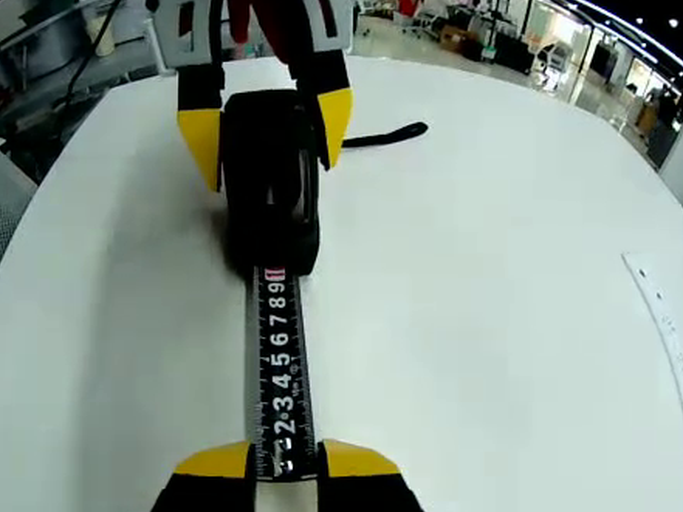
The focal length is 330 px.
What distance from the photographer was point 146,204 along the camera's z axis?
20.7 cm

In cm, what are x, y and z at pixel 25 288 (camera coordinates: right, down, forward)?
(-21.7, 1.6, 14.8)

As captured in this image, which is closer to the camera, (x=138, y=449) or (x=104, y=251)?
(x=138, y=449)

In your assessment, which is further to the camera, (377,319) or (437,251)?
(437,251)

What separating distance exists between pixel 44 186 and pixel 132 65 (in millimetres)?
762

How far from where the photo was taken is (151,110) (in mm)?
309

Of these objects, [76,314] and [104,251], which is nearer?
[76,314]

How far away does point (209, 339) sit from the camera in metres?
0.150

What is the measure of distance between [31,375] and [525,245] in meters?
0.344

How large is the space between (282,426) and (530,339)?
0.502ft

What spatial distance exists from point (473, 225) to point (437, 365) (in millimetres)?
117

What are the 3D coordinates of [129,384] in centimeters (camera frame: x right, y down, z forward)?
(-10.3, 6.2, 12.7)

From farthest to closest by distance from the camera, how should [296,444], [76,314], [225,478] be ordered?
[76,314]
[296,444]
[225,478]

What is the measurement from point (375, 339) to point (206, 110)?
140 mm

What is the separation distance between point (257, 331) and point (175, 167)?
0.570ft

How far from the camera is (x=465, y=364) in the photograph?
15.8 cm

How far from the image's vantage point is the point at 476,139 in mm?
322

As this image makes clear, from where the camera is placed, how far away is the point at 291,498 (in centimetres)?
10.8

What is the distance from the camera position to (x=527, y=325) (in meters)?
0.179

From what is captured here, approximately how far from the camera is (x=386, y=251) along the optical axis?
7.89 inches

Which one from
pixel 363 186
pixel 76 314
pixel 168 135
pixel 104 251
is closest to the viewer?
pixel 76 314

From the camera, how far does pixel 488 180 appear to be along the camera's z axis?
0.273 meters

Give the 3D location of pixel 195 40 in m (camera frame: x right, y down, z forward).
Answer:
(-0.061, -0.102, 0.117)
